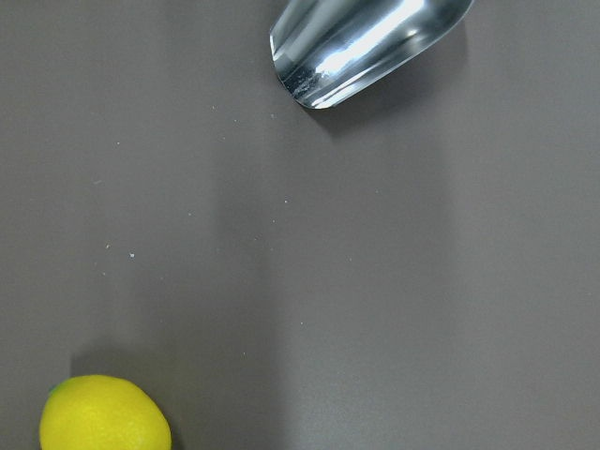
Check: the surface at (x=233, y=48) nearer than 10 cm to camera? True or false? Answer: False
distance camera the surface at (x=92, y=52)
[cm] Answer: 32.2
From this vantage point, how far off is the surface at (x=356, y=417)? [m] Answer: 0.300
